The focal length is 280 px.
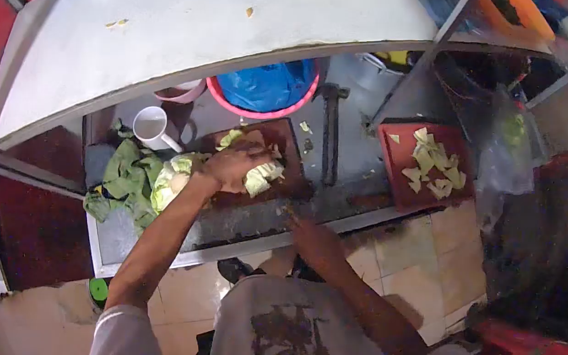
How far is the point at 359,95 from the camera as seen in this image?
0.699m

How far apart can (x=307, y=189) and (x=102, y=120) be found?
1.816 feet

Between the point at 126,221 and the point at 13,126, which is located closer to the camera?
the point at 13,126

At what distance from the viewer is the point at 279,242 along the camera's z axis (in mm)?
615

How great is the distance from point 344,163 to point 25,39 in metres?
0.725

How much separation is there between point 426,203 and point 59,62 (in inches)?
31.70

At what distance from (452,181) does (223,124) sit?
644 millimetres

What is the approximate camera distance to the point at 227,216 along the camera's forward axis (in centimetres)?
59.3

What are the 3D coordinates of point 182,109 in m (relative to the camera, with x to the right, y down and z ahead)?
(-0.242, -0.166, 0.640)

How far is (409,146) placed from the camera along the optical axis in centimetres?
64.3

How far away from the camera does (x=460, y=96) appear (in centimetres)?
62.3

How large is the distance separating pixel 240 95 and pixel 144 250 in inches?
14.10

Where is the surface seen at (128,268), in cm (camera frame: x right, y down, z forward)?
(-21.7, 12.9, 34.0)

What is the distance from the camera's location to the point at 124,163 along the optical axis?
52.7 cm

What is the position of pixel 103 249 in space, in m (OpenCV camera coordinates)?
(-0.427, 0.171, 0.558)

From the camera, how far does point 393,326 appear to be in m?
0.407

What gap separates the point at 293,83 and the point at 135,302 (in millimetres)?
498

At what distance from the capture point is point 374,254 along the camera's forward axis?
1.383m

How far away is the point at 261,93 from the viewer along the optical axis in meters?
0.561
